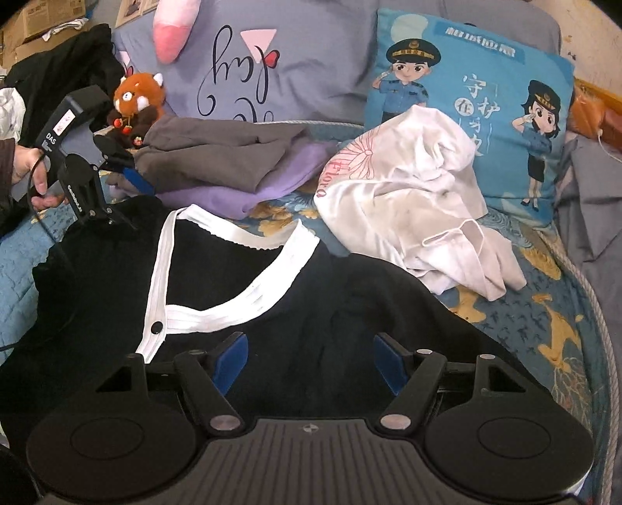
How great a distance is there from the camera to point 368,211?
0.307 meters

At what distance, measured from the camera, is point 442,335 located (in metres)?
0.206

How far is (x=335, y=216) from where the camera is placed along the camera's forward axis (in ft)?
1.064

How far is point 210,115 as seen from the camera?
66.4 cm

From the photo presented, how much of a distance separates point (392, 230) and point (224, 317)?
180mm

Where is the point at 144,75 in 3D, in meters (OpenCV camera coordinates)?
(-0.441, -0.513, 0.534)

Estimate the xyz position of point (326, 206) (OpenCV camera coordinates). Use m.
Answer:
(0.017, -0.076, 0.336)

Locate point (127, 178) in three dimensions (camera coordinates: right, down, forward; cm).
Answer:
(-25.1, -12.6, 32.2)

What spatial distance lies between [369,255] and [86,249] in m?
0.347

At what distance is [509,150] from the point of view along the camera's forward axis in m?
0.359

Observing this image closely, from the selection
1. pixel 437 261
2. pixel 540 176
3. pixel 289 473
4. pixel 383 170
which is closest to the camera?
pixel 289 473

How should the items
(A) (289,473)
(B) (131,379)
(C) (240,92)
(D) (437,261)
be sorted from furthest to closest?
(C) (240,92), (D) (437,261), (B) (131,379), (A) (289,473)

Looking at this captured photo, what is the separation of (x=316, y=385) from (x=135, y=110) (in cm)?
78.0

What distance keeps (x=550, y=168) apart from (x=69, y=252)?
2.539ft

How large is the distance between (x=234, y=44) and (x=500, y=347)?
0.802 meters

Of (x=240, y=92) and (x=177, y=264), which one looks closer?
(x=177, y=264)

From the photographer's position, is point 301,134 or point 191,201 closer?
point 191,201

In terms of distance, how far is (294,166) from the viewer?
0.364 metres

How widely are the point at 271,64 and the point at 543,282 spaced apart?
0.689 meters

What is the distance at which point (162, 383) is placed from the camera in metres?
0.073

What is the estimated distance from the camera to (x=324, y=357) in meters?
0.202

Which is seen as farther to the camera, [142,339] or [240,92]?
[240,92]

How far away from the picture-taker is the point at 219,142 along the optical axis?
0.372 metres
